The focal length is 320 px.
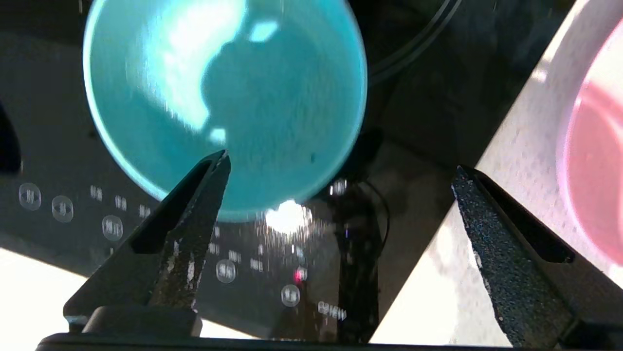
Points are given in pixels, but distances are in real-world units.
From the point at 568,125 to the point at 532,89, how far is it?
29 mm

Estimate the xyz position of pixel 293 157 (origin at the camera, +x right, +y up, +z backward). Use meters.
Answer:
(-0.011, 0.013, -0.176)

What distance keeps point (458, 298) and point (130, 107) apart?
0.24 metres

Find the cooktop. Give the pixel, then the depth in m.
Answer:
[73,161], 0.186 m

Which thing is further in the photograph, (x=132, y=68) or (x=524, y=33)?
(x=524, y=33)

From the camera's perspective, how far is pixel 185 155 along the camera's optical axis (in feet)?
0.53

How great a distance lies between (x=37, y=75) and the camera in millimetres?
175

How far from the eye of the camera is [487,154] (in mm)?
198

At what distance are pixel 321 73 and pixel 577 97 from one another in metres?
0.15

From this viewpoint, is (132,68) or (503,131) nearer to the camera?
(132,68)

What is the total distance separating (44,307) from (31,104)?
13.6 cm

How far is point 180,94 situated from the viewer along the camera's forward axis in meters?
0.16

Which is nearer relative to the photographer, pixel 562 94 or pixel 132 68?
pixel 132 68

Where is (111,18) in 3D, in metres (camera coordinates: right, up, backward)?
(-0.079, 0.064, -0.122)

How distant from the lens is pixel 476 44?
179 mm

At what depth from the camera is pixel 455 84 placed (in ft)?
0.60

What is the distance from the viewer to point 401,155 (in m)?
0.20

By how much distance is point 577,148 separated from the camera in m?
0.19
